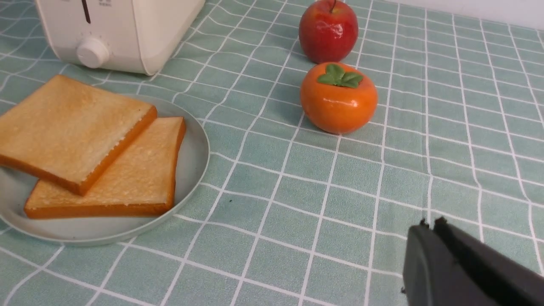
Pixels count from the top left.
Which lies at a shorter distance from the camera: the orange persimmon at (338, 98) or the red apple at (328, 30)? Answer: orange persimmon
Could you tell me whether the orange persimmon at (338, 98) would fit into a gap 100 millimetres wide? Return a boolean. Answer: true
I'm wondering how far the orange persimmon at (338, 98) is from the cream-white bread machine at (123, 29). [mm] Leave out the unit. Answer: 242
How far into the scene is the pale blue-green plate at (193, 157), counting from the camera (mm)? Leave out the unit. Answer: 386
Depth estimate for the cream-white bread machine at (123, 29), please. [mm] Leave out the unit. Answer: 418
